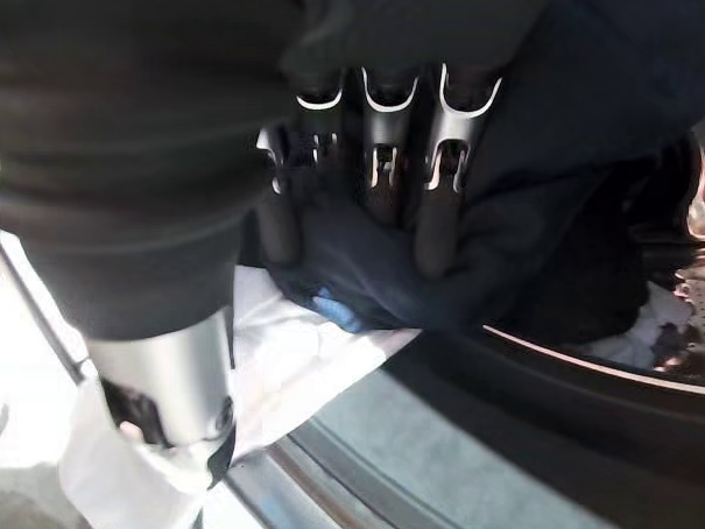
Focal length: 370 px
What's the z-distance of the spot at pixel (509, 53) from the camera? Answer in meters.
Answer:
0.066 meters
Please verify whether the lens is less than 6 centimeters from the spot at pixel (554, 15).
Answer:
no
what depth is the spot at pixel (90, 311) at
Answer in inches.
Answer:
2.6 inches
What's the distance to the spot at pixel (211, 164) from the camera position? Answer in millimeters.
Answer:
57 millimeters
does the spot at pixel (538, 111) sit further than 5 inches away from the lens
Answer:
no
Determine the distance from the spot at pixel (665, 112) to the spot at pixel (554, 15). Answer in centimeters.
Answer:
3.4 centimeters
